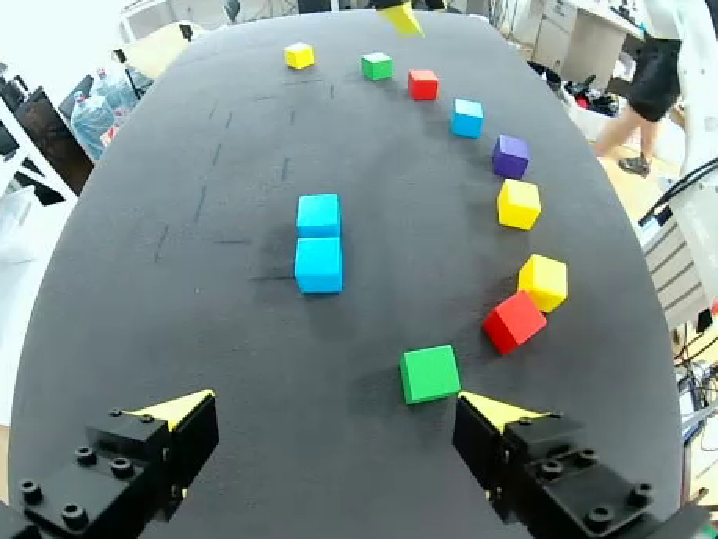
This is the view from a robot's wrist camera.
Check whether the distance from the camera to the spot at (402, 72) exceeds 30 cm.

yes

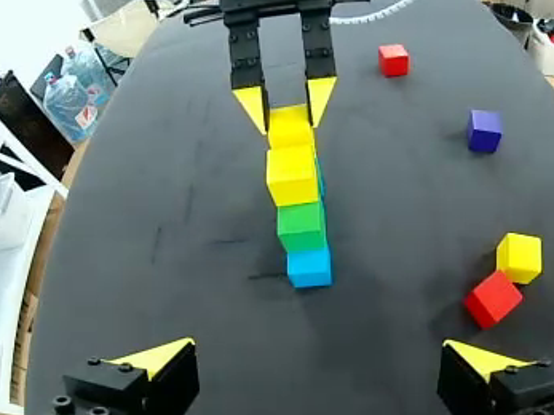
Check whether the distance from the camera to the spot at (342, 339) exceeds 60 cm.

no

